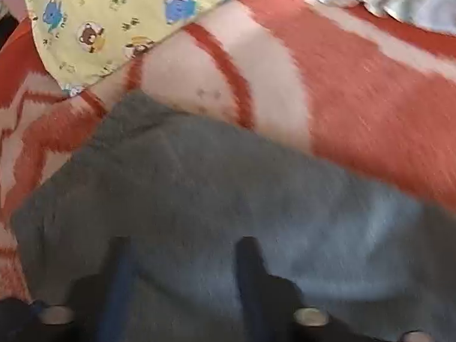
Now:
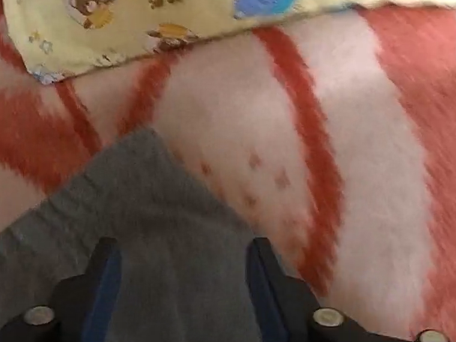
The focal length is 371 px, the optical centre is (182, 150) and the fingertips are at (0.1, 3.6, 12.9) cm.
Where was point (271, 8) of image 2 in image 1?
[185, 12]
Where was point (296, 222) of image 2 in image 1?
[229, 109]
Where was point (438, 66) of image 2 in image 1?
[290, 9]
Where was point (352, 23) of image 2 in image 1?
[232, 6]
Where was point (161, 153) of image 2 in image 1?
[147, 98]
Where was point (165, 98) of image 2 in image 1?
[144, 78]
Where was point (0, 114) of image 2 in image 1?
[46, 124]
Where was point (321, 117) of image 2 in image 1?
[229, 58]
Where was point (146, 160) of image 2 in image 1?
[140, 100]
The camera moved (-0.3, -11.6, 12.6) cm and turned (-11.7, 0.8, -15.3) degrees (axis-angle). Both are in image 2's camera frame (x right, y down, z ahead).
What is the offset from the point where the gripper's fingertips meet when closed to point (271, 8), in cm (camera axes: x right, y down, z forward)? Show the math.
In image 1: (185, 12)
Lens distortion: large, but it has little effect on this depth
Without the rotation = (185, 12) rotated by (11.7, -0.8, 15.3) degrees = (231, -76)
Shift in y = -76 - 8 = -84 px
Pixels from centre = -76 - 150 = -226 px
Depth = (focal length * move down - pixels from centre * move ahead) / shift = (371 * (-11.6) - (-226) * 12.6) / (-84) = (-4303.6 - (-2847.6)) / (-84) = -1456 / (-84) = 17.3 cm
Right of the camera ≈ 4.5 cm
Down from the camera ≈ -7.1 cm
From the fingertips = (right, down, depth) - fingertips = (4.5, -7.1, 17.3) - (0.1, 3.6, 12.9) = (4.4, -10.7, 4.4) cm
Between the fingers? no
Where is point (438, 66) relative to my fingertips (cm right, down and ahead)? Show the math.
In image 1: (290, 9)
Lens distortion: large, but it has little effect on this depth
Without the rotation = (290, 9) rotated by (11.7, -0.8, 15.3) degrees = (342, -47)
Shift in y = -47 - 66 = -113 px
Pixels from centre = -47 - 150 = -197 px
Depth = (focal length * move down - pixels from centre * move ahead) / shift = (371 * (-11.6) - (-197) * 12.6) / (-113) = (-4303.6 - (-2482.2)) / (-113) = -1821.4 / (-113) = 16.1 cm
Right of the camera ≈ 13.9 cm
Down from the camera ≈ -4.5 cm
From the fingertips = (right, down, depth) - fingertips = (13.9, -4.5, 16.1) - (0.1, 3.6, 12.9) = (13.8, -8.1, 3.2) cm
Between the fingers? no
